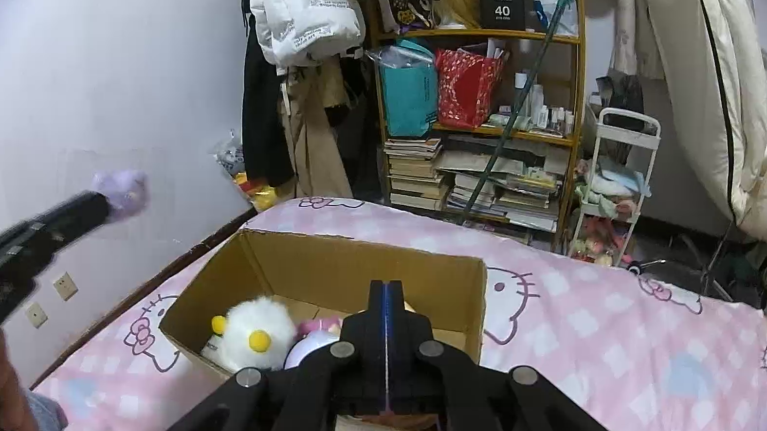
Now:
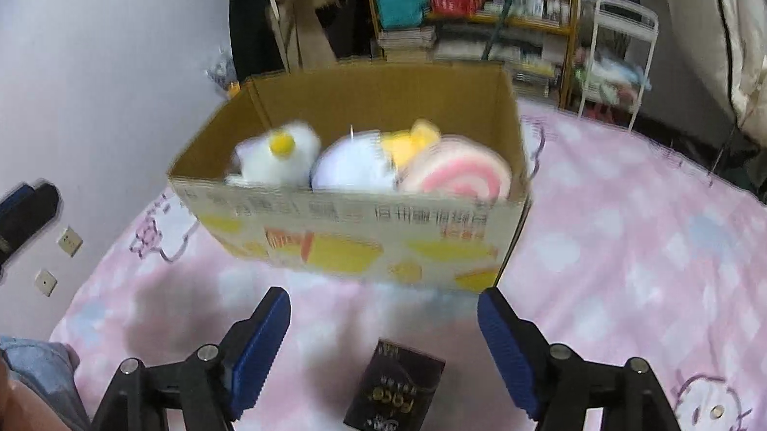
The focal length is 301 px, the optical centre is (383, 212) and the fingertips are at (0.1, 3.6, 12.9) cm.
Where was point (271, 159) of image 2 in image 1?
[249, 349]
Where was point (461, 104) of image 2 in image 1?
[437, 289]
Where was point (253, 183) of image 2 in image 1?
[231, 367]
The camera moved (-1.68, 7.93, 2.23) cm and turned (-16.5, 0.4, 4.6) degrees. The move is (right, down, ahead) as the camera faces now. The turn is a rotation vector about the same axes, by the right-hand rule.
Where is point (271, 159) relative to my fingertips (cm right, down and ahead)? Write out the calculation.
Same point in image 1: (249, 349)
Lens distortion: too large to triangulate
Estimated depth ≈ 18.1 cm
Right of the camera ≈ -7.2 cm
Down from the camera ≈ -3.4 cm
Offset = (right, down, depth) - fingertips = (-7.2, -3.4, 18.1) - (0.1, 3.6, 12.9) = (-7.3, -7.0, 5.2) cm
Would closing now pinch that exact spot? no
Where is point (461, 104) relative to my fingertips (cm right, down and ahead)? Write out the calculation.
Same point in image 1: (437, 289)
Lens distortion: too large to triangulate
Estimated depth ≈ 24.0 cm
Right of the camera ≈ 6.6 cm
Down from the camera ≈ -9.2 cm
Offset = (right, down, depth) - fingertips = (6.6, -9.2, 24.0) - (0.1, 3.6, 12.9) = (6.5, -12.8, 11.1) cm
Would closing now pinch that exact spot? no
